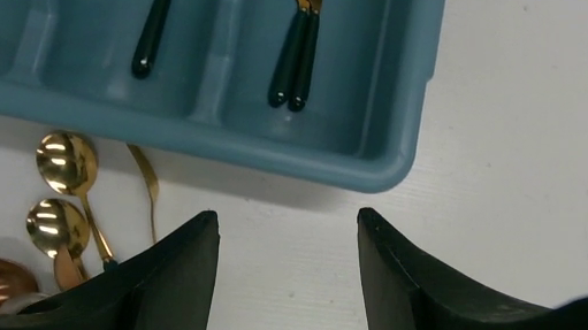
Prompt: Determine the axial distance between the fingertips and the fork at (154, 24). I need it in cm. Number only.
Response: 22.5

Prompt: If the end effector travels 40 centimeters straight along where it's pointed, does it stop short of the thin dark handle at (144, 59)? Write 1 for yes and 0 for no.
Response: 0

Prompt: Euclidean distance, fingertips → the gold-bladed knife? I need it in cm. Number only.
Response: 23.2

